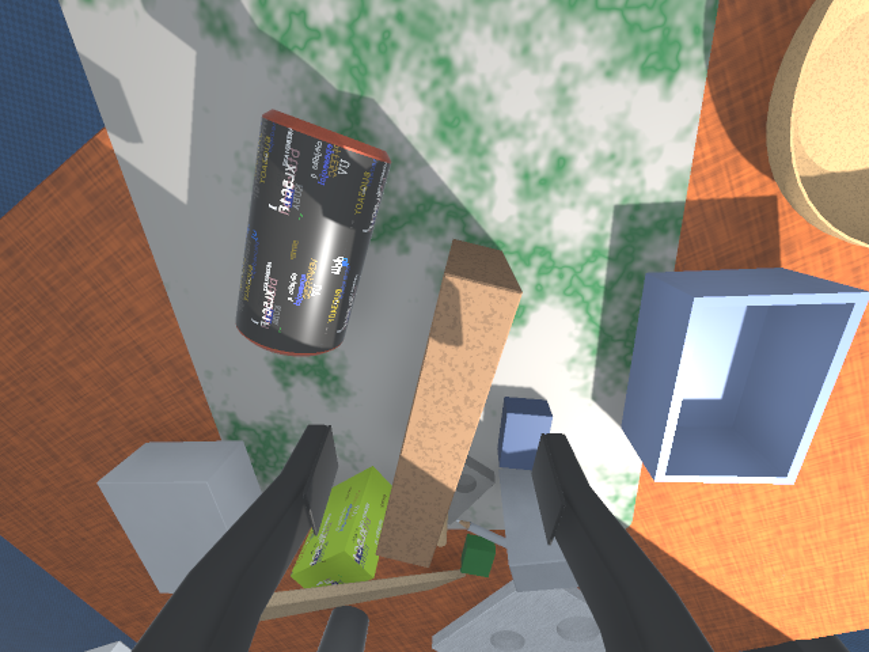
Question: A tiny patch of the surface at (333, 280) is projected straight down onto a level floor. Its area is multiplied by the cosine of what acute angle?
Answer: approximately 48°

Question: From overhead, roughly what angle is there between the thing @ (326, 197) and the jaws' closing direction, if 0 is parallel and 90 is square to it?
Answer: approximately 72°

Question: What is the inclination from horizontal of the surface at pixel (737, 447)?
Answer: approximately 90°

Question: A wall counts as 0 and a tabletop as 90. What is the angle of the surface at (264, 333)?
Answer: approximately 84°

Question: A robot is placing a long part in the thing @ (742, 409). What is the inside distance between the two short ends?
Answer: approximately 11.2 centimeters

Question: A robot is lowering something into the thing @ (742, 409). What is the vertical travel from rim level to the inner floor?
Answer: approximately 4.8 centimeters

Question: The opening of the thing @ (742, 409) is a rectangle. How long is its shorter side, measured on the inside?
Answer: approximately 7.0 centimeters

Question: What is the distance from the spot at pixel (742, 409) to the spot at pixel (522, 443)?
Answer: approximately 15.6 centimeters

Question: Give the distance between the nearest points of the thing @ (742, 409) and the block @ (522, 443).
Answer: approximately 5.7 centimeters

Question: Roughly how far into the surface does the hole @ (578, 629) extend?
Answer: approximately 0.8 centimeters

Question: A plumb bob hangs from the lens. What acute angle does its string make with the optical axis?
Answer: approximately 22°

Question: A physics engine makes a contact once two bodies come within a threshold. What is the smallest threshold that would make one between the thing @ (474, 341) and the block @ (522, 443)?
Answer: approximately 3.4 centimeters

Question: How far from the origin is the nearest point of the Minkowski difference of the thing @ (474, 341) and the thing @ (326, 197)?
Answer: approximately 4.6 centimeters

